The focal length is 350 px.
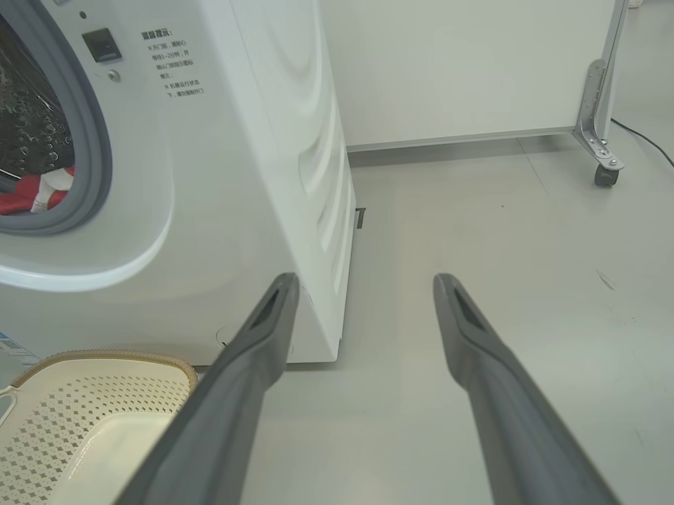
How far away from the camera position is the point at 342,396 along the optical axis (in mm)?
497

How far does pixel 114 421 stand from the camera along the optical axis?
20.44 inches

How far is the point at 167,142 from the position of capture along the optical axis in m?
0.288

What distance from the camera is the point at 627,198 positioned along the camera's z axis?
711 mm

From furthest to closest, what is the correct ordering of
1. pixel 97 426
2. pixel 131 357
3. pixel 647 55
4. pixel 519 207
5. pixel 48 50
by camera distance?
pixel 647 55
pixel 519 207
pixel 97 426
pixel 131 357
pixel 48 50

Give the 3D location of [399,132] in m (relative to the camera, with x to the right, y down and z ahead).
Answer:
(0.156, -0.306, 0.893)

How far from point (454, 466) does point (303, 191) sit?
1.264 feet

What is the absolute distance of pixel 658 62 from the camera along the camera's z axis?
1.257 metres

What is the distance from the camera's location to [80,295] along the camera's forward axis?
1.417 feet

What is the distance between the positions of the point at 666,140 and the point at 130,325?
1267mm

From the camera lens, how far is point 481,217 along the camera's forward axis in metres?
0.753

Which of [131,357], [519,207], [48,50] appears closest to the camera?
[48,50]

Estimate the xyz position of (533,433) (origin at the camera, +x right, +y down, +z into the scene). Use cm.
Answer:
(3.5, 3.3, 5.8)

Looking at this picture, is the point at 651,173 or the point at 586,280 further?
the point at 651,173

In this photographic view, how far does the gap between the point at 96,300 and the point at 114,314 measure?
31mm

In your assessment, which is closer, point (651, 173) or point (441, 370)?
point (441, 370)

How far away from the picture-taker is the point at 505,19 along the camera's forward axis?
2.344 ft

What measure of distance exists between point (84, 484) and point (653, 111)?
157.6cm

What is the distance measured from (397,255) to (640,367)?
1.420 ft

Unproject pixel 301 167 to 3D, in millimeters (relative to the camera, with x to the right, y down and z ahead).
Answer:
(-45, -103, 428)

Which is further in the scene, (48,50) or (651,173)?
(651,173)

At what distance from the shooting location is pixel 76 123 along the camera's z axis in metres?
0.301

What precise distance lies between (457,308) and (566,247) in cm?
67.6
